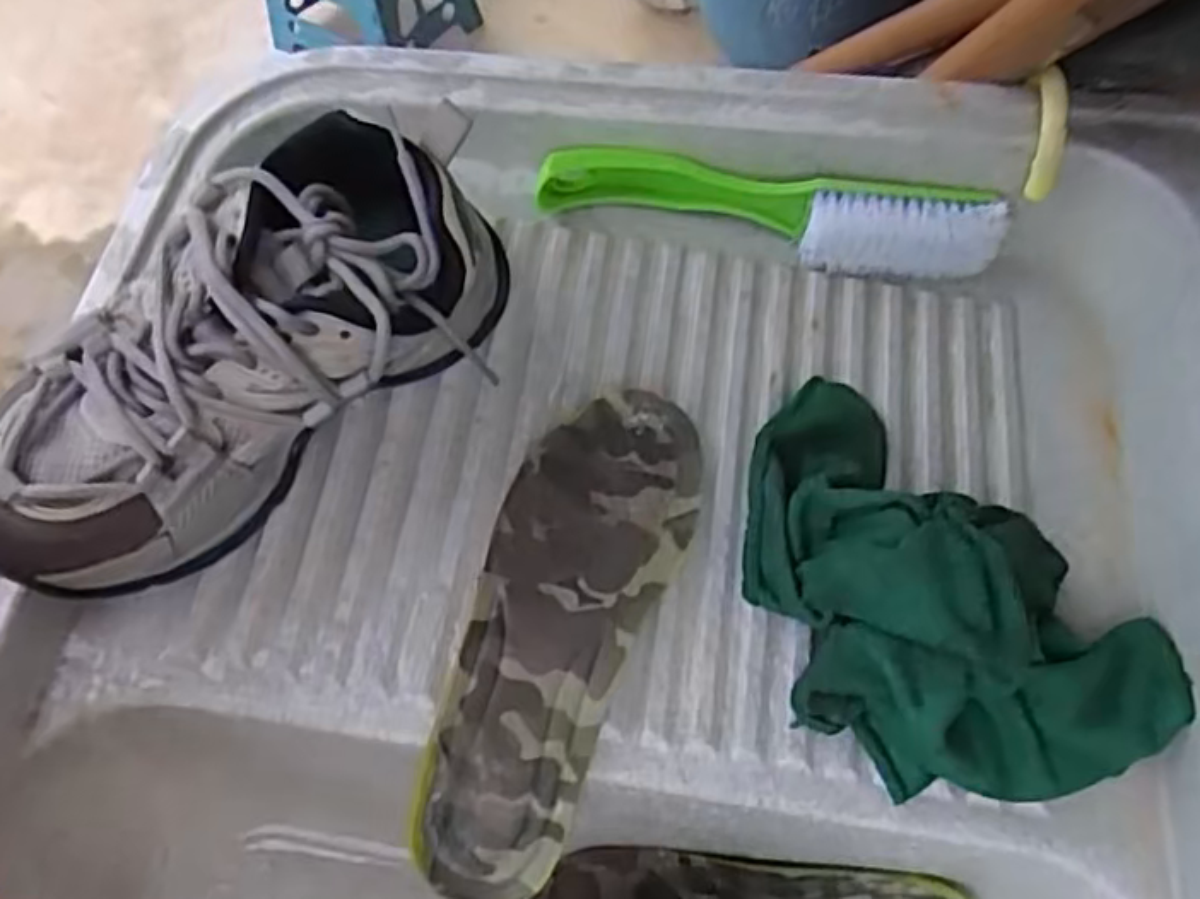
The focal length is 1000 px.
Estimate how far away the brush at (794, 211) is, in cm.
51.0
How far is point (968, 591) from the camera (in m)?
0.374
